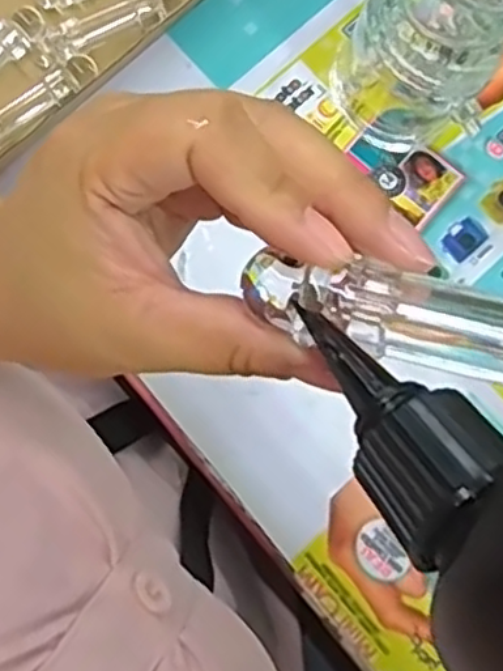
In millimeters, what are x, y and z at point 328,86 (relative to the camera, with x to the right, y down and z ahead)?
(46, -149, 459)

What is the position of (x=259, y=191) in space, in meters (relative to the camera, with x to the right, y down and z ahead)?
(0.001, -0.031, 0.165)

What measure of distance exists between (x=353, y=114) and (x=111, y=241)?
30.8 cm

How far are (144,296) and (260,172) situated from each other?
0.154 feet

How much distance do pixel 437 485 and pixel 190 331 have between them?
0.07 m

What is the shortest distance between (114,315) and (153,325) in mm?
10

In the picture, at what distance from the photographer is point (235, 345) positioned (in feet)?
0.63

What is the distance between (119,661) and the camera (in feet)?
0.87

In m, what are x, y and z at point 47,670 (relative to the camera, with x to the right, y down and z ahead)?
(-0.061, 0.093, 0.248)

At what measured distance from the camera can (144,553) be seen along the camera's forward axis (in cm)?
30.2

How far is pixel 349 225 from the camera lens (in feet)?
0.58

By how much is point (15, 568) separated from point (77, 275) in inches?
4.37

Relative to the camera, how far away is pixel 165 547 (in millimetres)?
321

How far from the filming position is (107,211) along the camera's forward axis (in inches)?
7.10

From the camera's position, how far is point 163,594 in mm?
288

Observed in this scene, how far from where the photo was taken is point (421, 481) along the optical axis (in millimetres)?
146

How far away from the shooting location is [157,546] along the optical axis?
1.042 feet
